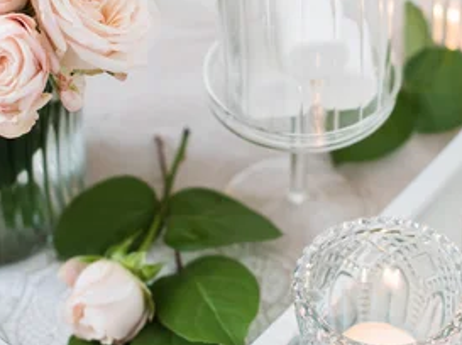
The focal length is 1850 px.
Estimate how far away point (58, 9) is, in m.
0.821
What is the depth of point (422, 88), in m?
1.072
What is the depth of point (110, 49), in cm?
83.3
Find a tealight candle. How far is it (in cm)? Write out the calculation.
Location: (379, 334)
Endpoints: (344, 332), (413, 339)
Apparent size = √((413 − 344)² + (339 − 332)²) = 69 px
True size ≈ 3.4 cm
Depth = focal length × true size / apparent size = 1850 × 3.4 / 69 = 91.2 cm
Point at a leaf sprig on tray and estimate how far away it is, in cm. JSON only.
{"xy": [163, 300], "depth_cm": 93.4}
